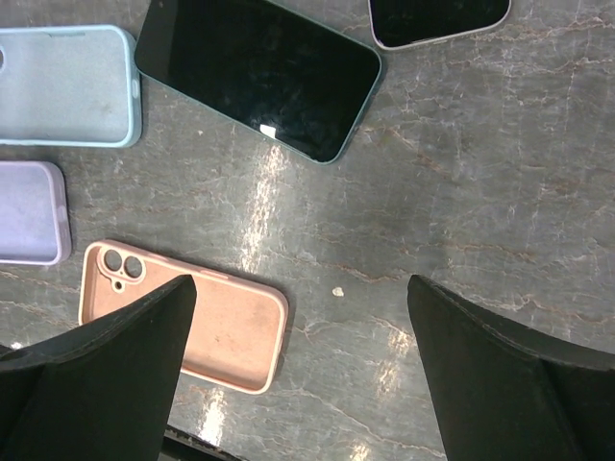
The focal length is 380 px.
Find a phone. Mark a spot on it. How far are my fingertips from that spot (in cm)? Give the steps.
Where the fingertips would meet: at (300, 284), depth ~ 14.9 cm
Phone: at (402, 23), depth ~ 20.3 cm
Ahead = object depth - fingertip depth = 20.3 - 14.9 = 5.4 cm
Right of the fingertips ~ 5.5 cm
Down from the fingertips ~ -13.4 cm
Total distance = sqrt(ahead**2 + right**2 + down**2) = sqrt(5.4**2 + 5.5**2 + (-13.4)**2) = 15.5 cm
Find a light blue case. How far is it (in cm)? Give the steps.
Position in the image: (69, 79)
Opposite edges: (71, 26), (71, 145)
Span in the image = 145 - 26 = 119 px
True span ~ 7.7 cm
Distance from the camera = focal length * true span / span in the image = 380 * 7.7 / 119 = 24.6 cm
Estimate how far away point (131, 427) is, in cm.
9.5
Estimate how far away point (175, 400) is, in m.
0.28
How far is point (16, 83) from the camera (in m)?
0.27
